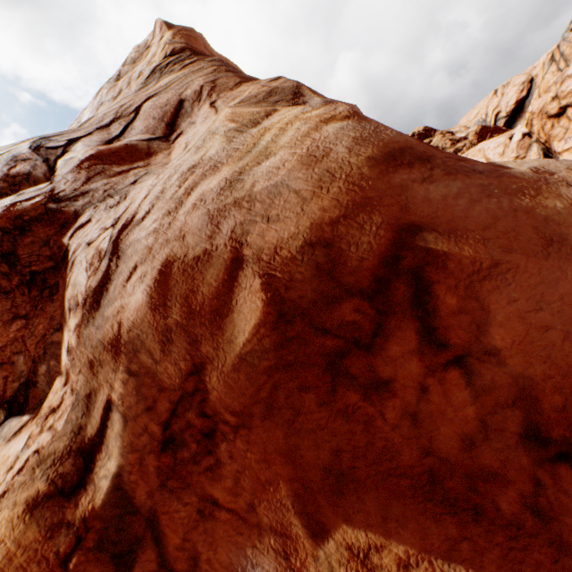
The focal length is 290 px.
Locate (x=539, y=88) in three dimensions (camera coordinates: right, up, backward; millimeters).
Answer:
(49806, 38914, -56219)

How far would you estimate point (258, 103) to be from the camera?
6.93 meters

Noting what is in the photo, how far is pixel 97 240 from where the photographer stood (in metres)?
6.07

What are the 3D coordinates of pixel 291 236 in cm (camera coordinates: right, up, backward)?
(7, 64, -367)

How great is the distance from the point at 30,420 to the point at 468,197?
9.31 meters

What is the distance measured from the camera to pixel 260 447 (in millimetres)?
4027

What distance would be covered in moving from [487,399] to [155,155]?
981 centimetres

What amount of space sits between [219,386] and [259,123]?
478 centimetres

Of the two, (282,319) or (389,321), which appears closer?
(389,321)

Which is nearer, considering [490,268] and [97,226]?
[490,268]

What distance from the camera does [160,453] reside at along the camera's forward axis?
178 inches

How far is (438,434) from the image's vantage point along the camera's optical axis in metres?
3.34

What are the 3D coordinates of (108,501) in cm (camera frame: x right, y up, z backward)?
(-280, -340, -451)

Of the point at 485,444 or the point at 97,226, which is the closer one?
the point at 485,444

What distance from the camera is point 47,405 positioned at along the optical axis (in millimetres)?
5867

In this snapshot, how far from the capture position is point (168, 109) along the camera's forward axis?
966cm

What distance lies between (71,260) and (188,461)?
5.04 m

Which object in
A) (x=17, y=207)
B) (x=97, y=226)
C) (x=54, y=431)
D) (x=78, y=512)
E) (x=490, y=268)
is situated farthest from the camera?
(x=17, y=207)

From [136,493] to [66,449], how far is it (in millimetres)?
1733

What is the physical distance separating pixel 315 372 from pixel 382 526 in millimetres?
2025

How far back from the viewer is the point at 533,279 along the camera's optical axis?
3.04 m

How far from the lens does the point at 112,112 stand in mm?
10875

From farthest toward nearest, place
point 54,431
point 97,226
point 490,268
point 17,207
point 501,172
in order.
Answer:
1. point 17,207
2. point 97,226
3. point 54,431
4. point 501,172
5. point 490,268
